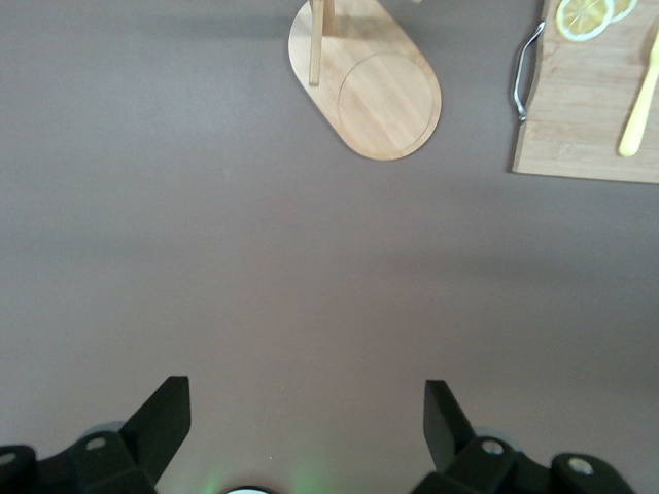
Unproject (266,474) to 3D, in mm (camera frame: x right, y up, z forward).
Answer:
(-113, -378, 670)

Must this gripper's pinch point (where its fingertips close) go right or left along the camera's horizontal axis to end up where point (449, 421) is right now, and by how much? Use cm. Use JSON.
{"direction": "right", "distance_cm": 4.5}

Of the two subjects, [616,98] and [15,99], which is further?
[15,99]

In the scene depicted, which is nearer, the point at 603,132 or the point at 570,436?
the point at 603,132

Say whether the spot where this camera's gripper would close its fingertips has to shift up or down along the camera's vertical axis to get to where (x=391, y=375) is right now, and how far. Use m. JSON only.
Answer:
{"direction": "down", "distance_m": 0.128}

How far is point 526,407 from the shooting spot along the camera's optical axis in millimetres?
620

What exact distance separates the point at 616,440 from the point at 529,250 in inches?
14.17

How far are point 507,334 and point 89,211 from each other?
2.063ft

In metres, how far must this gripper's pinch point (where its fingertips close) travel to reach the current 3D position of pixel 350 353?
0.451

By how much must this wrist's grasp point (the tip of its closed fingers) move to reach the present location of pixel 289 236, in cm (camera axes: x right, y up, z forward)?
(-5.0, 8.3, 39.5)

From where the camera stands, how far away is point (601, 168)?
1.659 ft

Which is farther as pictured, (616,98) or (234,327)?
(234,327)

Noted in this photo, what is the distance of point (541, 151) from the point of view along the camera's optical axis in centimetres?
50.2

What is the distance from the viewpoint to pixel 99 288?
589 mm

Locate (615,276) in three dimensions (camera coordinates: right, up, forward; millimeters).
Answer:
(400, -35, 560)

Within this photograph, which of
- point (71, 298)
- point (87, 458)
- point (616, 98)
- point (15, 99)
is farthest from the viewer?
point (71, 298)

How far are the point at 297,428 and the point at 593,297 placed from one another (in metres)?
0.491

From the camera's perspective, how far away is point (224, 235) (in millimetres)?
561

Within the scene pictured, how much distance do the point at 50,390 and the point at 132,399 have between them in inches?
5.21

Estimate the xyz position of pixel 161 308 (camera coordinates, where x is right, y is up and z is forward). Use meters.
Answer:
(-0.256, -0.085, 0.594)

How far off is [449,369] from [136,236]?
502 millimetres

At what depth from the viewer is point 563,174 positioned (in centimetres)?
50.9

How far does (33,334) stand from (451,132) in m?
0.686

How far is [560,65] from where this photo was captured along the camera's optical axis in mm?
475

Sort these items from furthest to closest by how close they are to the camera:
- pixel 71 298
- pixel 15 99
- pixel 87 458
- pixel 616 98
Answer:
pixel 71 298
pixel 15 99
pixel 616 98
pixel 87 458

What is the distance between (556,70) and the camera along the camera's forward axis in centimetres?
47.7

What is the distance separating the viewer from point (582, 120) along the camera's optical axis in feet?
1.610
